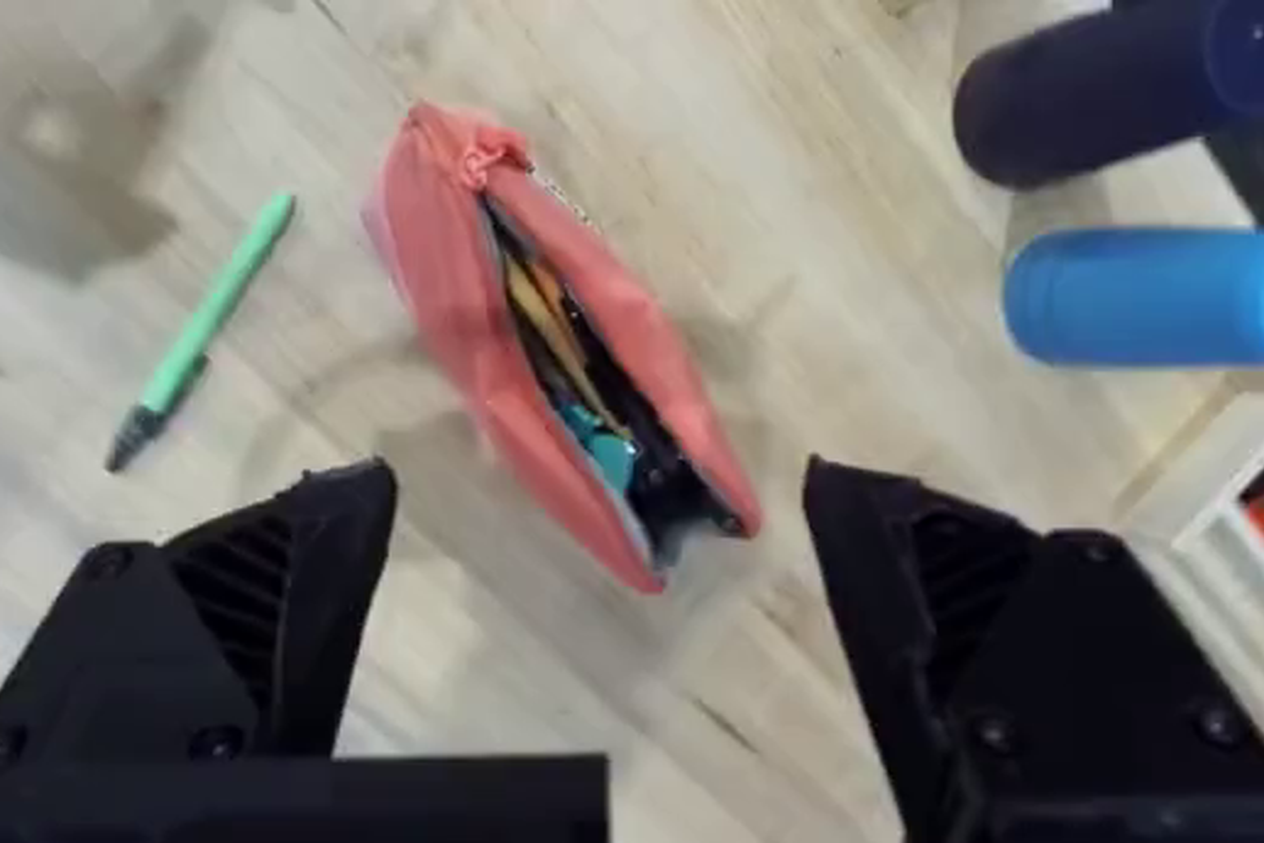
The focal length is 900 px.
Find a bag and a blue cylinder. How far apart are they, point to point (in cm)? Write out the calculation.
Bag: pixel (563, 367), depth ≈ 40.7 cm
Blue cylinder: pixel (1172, 291), depth ≈ 38.7 cm
Difference across the image ≈ 26.7 cm
Depth difference = 40.7 - 38.7 = 2.0 cm
Total distance = √(difference across the image² + depth difference²) = √(26.7² + 2.0²) = 26.8 cm
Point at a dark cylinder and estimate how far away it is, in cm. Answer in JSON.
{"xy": [1125, 89], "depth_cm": 37.4}
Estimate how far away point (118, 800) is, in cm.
9.8
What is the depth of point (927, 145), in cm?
46.4
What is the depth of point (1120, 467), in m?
0.516
